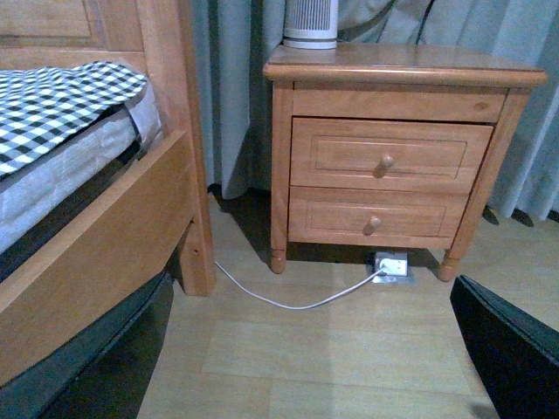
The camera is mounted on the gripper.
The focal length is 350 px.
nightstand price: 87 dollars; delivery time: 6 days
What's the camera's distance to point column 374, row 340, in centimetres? The camera is 69.4cm from point column 374, row 340.
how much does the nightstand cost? 87 dollars
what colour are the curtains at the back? they're a greyish blue.
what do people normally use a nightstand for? it's for keeping things within reach of the bed, like a lamp, a book or a glass of water.
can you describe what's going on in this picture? it's a bedroom corner with a wooden bed frame on the left and a wooden nightstand in front of long curtains. a cord runs across the floor beneath the nightstand, and a cylindrical object sits on top of it. dark gripper fingers poke in from both lower corners.
